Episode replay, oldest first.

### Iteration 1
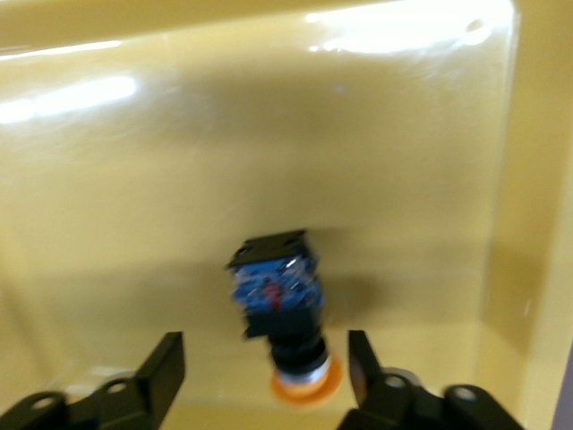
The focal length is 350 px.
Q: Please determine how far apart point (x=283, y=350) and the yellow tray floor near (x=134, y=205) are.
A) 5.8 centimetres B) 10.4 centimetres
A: B
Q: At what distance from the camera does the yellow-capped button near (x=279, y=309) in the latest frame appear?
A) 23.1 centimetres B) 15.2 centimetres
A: B
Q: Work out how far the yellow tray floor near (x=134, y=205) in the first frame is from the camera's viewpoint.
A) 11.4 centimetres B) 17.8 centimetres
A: B

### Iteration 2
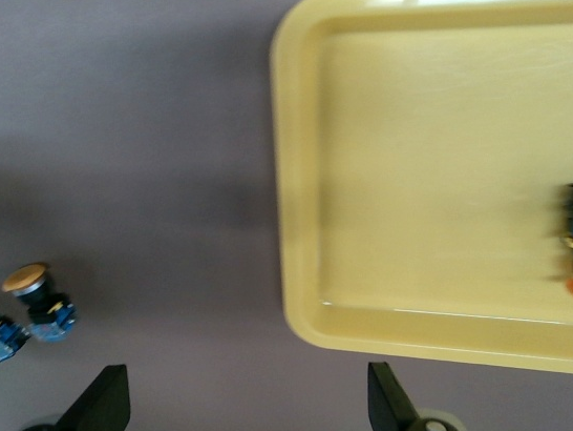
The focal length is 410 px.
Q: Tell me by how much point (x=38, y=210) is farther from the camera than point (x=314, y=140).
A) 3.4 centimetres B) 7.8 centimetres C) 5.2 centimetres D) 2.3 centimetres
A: B
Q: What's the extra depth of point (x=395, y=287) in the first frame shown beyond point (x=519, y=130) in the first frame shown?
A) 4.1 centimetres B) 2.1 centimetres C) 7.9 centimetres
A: A
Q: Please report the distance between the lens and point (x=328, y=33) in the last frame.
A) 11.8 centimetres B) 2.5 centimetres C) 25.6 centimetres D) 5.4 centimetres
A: C
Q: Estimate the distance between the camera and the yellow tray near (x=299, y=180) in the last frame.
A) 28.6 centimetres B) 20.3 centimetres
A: A
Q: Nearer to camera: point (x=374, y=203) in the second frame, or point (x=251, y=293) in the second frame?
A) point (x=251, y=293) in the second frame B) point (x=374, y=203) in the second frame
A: B
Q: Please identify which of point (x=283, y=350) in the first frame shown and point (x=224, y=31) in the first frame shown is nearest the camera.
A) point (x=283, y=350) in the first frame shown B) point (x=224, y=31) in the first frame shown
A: B
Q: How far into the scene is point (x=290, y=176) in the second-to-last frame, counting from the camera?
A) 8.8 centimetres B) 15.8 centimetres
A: B
